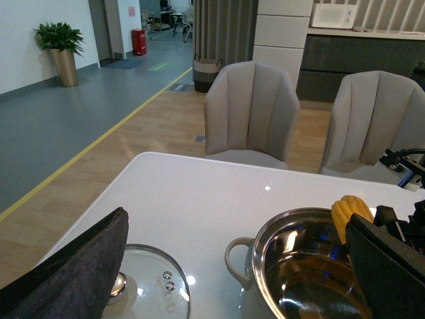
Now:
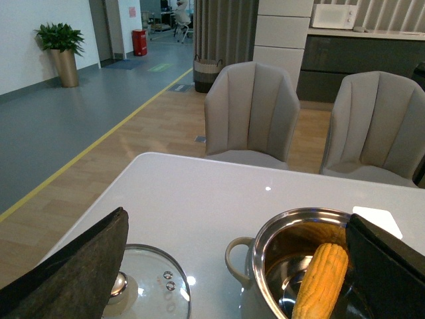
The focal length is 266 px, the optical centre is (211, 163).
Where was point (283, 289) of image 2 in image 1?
[283, 289]
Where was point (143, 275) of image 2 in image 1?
[142, 275]
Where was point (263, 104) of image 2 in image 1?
[262, 104]
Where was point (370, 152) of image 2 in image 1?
[369, 152]
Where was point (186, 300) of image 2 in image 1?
[186, 300]
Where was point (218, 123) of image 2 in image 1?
[217, 123]
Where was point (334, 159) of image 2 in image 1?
[333, 159]
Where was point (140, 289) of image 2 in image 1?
[139, 289]
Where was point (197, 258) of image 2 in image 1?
[197, 258]
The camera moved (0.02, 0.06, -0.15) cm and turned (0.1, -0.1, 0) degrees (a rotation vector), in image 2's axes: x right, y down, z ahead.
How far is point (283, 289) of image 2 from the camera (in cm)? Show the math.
In image 1: (283, 289)
Lens distortion: small
With the camera's turn undone = (283, 289) rotated by (-0.1, 0.1, 0) degrees = (284, 290)
Shift in x = 284 - 283 = 1 px, too small to triangulate
Depth by eye: about 41.9 cm
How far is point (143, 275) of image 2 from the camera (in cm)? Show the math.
In image 1: (142, 275)
Lens distortion: small
With the camera's turn undone = (142, 275) rotated by (-0.1, 0.1, 0) degrees = (142, 275)
Shift in x = 142 - 143 = -1 px, too small to triangulate
Depth by eye: about 49.1 cm
